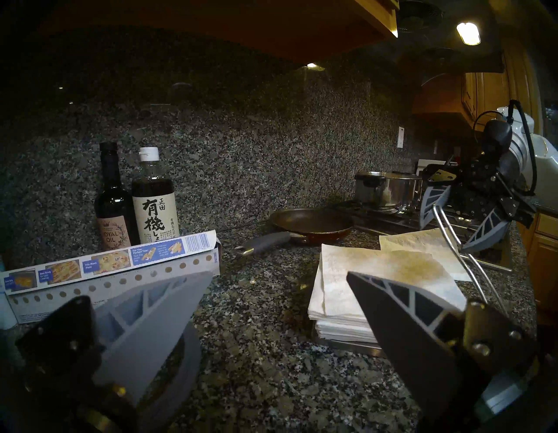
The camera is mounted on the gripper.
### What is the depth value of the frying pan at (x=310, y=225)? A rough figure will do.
0.55 m

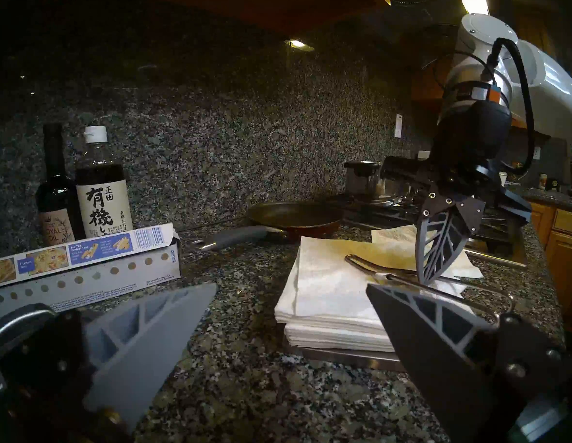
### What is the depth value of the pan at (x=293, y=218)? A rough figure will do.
0.54 m

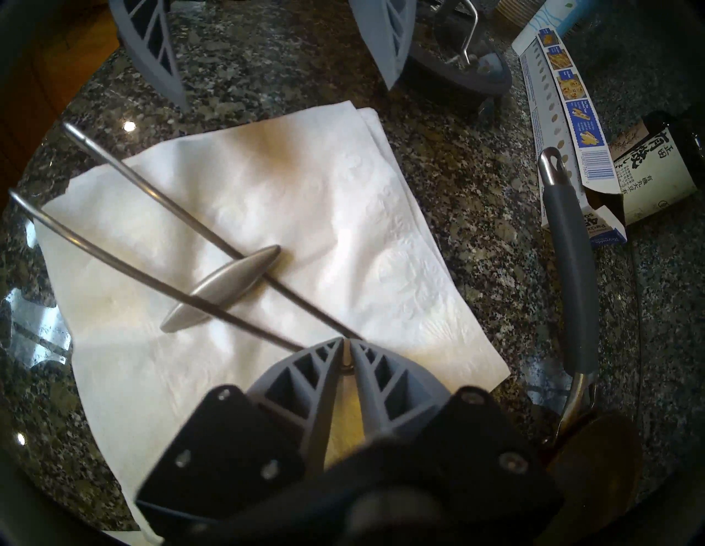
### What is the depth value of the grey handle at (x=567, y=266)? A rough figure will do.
0.15 m

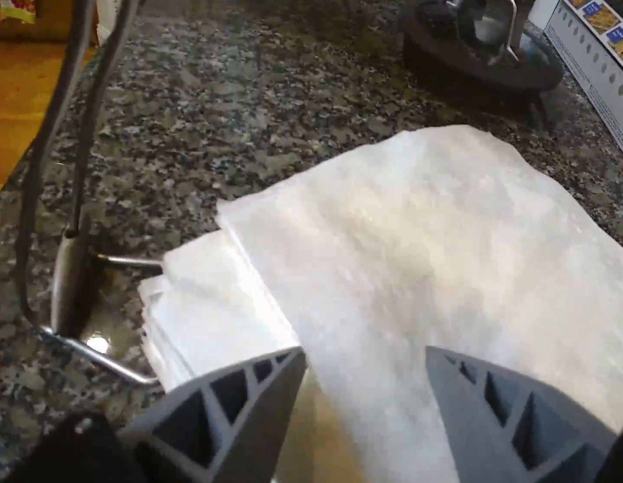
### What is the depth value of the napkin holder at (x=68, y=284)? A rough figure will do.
0.17 m

